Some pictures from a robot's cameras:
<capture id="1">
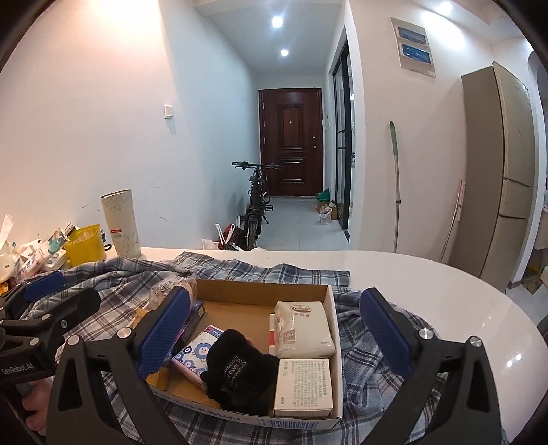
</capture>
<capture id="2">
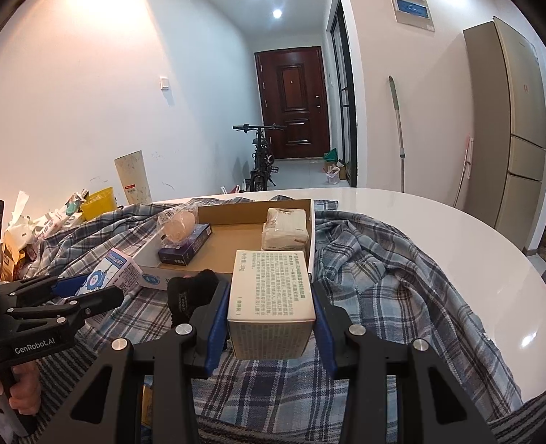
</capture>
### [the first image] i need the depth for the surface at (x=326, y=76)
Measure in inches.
Somewhere near 106.5 inches.

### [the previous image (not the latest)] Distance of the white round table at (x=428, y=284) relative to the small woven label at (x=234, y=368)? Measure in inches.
Close to 14.6 inches.

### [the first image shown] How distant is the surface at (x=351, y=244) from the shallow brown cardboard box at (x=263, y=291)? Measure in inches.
Roughly 64.2 inches.

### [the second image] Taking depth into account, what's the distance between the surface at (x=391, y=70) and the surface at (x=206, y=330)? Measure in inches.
Estimated: 65.6 inches.

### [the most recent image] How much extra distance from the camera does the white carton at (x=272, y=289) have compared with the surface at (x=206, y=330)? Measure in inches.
Just about 1.3 inches.

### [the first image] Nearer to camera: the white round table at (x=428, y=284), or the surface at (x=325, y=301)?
The surface at (x=325, y=301), it seems.

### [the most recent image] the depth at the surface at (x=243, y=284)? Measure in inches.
Its depth is about 4.4 inches.

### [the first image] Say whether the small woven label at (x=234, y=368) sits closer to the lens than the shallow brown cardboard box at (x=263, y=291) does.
yes

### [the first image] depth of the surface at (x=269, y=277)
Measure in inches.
That's 14.5 inches.

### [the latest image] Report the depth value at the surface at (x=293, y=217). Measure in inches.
Somewhere near 11.4 inches.

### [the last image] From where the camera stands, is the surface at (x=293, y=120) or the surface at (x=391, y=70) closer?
Looks like the surface at (x=391, y=70).

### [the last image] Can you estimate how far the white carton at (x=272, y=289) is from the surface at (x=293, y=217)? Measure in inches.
About 7.4 inches, straight-line.

